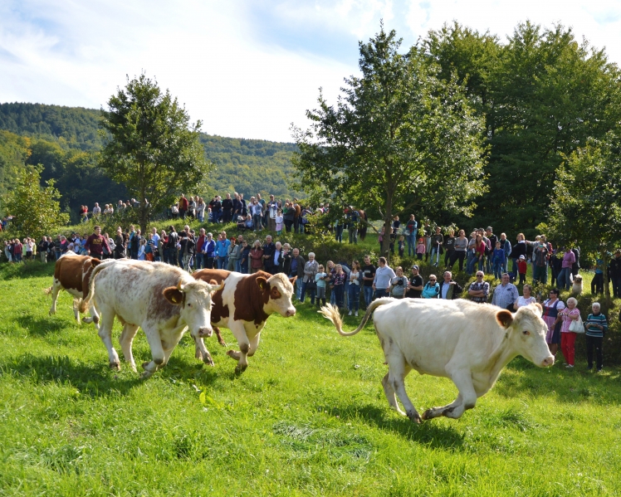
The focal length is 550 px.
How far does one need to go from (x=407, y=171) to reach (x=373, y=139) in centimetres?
232

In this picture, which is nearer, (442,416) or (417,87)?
(442,416)

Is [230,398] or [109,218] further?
[109,218]

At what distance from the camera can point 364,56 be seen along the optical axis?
975 inches

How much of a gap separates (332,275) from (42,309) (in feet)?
32.9

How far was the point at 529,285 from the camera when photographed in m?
16.6

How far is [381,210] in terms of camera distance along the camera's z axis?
29359 mm

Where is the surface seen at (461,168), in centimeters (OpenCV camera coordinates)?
(673, -356, 2458)

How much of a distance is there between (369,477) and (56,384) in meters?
4.65

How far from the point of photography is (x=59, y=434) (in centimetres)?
641

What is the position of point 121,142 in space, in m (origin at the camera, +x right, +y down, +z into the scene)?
(-11.71, -6.59, 34.12)

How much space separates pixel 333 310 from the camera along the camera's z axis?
10633mm

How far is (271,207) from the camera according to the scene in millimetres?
29297

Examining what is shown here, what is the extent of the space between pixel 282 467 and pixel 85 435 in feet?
7.88

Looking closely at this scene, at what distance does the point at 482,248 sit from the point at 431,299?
1246cm

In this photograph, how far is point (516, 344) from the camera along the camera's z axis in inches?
324

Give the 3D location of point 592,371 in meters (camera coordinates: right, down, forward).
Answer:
(8.48, 3.70, 16.56)

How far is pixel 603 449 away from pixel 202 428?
6.35 meters

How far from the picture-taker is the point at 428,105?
24.4 m

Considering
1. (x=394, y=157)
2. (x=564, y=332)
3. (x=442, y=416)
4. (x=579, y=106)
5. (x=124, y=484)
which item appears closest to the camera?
(x=124, y=484)

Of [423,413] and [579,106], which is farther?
[579,106]

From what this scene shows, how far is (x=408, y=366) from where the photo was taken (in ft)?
30.5

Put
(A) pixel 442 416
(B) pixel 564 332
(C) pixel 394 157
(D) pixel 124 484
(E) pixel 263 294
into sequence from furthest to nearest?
(C) pixel 394 157 > (B) pixel 564 332 > (E) pixel 263 294 > (A) pixel 442 416 > (D) pixel 124 484
